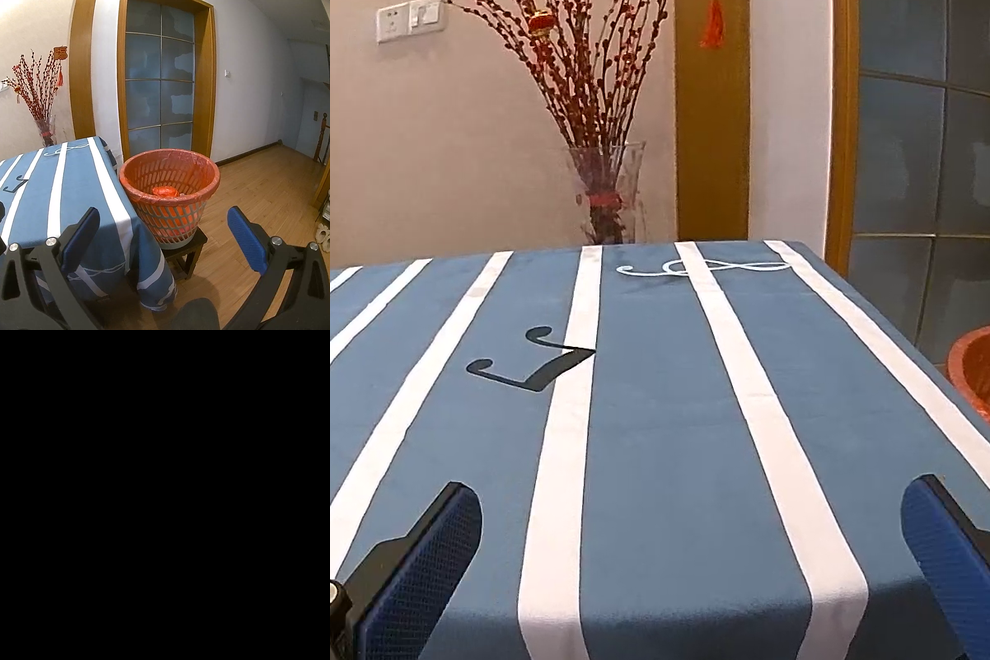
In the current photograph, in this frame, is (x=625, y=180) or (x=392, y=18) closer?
(x=625, y=180)

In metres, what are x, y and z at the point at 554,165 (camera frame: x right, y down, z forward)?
(-0.233, -0.356, 1.052)

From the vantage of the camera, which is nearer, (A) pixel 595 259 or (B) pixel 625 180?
(A) pixel 595 259

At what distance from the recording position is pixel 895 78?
1.262 meters

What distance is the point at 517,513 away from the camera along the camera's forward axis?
9.87 inches

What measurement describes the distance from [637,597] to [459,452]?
6.14 inches

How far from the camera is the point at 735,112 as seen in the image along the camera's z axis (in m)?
1.007

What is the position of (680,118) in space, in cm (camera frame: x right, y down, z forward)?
(3.9, -44.7, 100.8)

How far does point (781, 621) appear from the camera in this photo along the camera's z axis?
0.636ft

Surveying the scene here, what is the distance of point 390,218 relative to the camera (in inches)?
41.75

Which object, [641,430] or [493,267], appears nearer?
[641,430]

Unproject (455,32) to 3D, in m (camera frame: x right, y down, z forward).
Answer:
(-0.454, -0.645, 0.901)

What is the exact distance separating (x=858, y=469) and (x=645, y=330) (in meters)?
0.239

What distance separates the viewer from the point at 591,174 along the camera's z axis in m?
0.761

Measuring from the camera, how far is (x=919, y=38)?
120.2 cm

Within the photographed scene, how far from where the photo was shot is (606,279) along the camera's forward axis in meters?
0.586

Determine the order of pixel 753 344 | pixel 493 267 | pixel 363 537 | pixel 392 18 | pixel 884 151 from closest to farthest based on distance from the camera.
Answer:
1. pixel 363 537
2. pixel 753 344
3. pixel 493 267
4. pixel 392 18
5. pixel 884 151

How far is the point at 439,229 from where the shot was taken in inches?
42.67

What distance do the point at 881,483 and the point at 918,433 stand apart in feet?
0.200

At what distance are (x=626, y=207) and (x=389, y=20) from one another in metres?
0.756

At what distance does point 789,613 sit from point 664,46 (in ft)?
3.413

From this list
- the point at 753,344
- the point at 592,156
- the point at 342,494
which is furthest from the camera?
the point at 592,156

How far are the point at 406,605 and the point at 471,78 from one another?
3.676 feet
